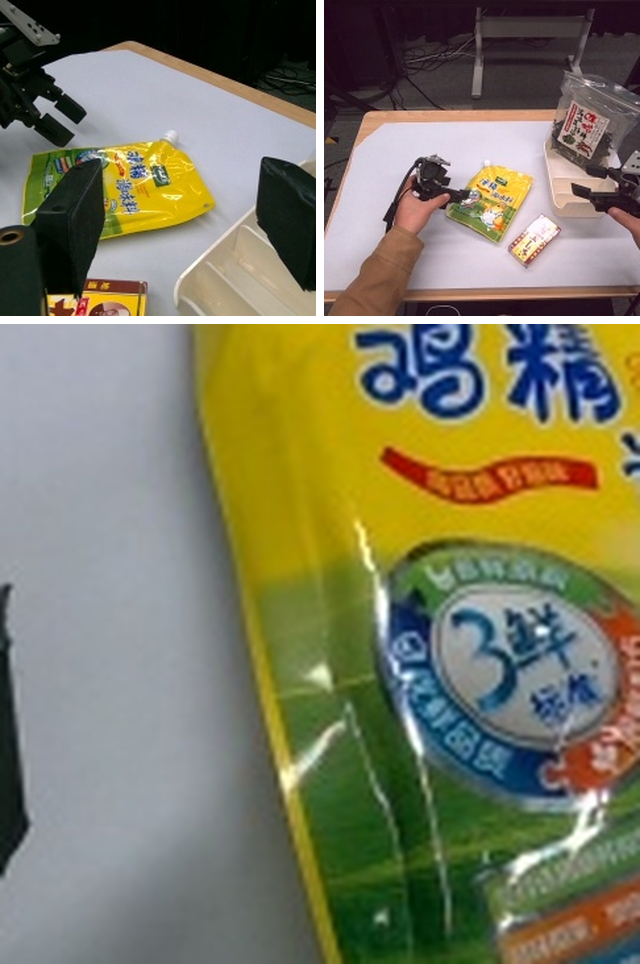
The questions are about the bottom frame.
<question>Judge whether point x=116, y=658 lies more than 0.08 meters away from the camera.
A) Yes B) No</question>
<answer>A</answer>
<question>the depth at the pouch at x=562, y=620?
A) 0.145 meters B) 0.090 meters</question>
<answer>A</answer>
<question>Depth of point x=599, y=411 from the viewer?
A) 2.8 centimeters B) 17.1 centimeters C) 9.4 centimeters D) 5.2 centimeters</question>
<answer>B</answer>
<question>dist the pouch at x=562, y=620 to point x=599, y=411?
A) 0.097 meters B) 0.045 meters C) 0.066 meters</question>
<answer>B</answer>
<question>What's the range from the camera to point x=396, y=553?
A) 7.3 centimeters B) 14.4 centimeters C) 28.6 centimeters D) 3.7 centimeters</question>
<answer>B</answer>
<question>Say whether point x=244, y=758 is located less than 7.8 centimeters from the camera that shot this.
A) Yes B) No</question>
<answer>B</answer>
